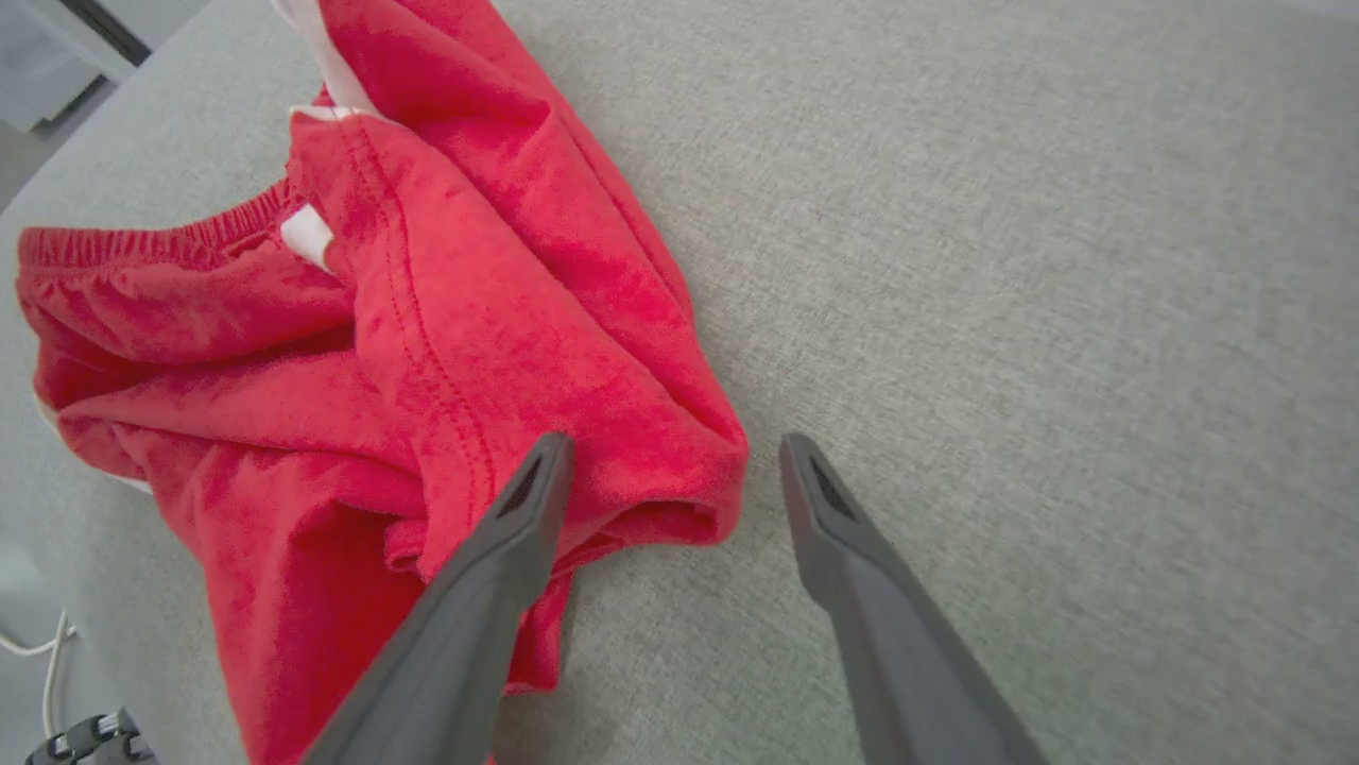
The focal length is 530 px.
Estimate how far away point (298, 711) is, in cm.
11.0
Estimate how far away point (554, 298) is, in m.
0.117
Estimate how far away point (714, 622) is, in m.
0.127
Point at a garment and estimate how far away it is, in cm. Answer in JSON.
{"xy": [424, 340], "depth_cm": 11.8}
